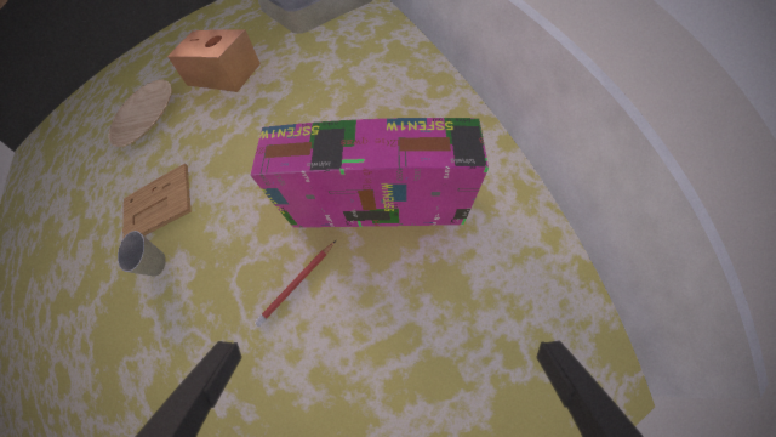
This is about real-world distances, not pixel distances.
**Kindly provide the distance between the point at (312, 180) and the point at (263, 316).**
About 6.1 inches.

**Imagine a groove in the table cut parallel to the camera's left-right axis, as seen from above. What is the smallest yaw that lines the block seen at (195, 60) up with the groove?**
About 20 degrees.

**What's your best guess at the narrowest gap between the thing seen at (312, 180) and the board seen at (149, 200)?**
About 5.9 inches.

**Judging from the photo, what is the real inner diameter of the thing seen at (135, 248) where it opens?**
About 1.9 inches.

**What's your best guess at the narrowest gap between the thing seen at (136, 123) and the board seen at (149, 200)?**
About 4.2 inches.

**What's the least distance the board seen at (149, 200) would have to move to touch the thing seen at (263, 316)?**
About 6.8 inches.

